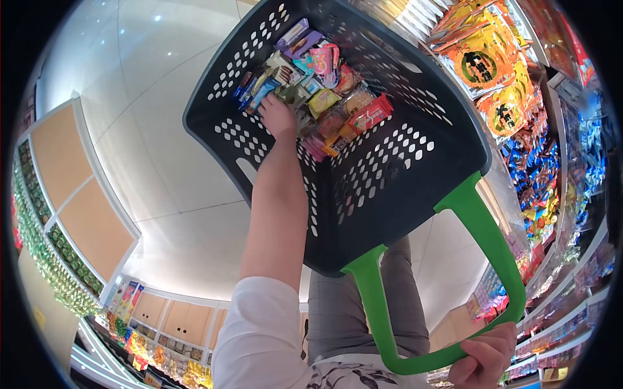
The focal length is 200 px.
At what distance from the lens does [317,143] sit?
2.032 ft

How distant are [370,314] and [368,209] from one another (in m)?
0.206

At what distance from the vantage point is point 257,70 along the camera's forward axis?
1.379ft

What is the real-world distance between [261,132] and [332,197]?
26.9 cm

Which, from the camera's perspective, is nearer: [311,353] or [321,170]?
[311,353]

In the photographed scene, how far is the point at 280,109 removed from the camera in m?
0.450

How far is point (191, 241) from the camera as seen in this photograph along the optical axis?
1275 millimetres

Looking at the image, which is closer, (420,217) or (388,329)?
(388,329)

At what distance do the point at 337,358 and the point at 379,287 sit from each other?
0.764 ft

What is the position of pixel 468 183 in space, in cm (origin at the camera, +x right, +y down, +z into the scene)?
(23.0, -2.3, 24.3)

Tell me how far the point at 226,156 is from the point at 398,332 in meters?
0.626

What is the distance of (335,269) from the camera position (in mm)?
383

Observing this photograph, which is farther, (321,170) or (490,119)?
(321,170)

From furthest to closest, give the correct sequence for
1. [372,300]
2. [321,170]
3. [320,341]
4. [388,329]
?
[321,170] → [320,341] → [372,300] → [388,329]

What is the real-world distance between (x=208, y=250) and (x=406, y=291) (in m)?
1.361

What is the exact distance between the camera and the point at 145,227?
126.8 cm

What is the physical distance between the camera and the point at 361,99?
21.21 inches

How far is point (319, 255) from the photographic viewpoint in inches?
15.83

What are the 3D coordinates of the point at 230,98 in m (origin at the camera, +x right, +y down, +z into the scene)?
(-0.230, -0.260, 0.436)

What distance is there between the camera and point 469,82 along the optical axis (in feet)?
0.770

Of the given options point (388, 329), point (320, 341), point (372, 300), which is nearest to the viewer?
point (388, 329)

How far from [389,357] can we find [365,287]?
130mm

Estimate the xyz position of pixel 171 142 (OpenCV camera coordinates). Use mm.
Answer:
(-796, -300, 825)
